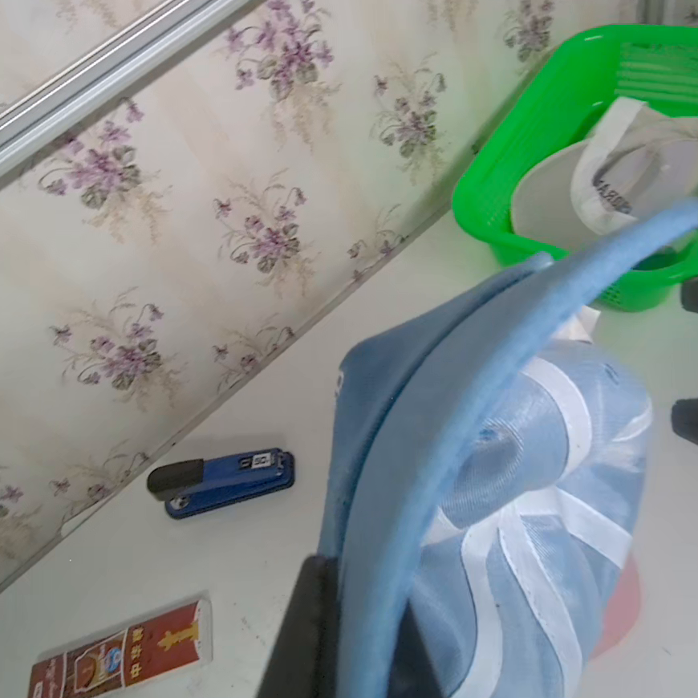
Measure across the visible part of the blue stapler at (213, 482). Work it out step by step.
Physical size ≈ 15.1 cm
Endpoints: (154, 497), (294, 462)
Apparent size = √((294 − 154)² + (497 − 462)²) = 144 px
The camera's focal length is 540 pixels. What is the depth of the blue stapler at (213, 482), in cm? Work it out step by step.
Depth = focal length × physical size ÷ apparent size = 540 × 15.1 ÷ 144 = 56.6 cm
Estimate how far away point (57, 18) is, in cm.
44.7
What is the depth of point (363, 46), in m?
0.616
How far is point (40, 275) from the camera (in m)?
0.535
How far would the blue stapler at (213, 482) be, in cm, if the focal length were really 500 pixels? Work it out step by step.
Depth = focal length × physical size ÷ apparent size = 500 × 15.1 ÷ 144 = 52.4 cm
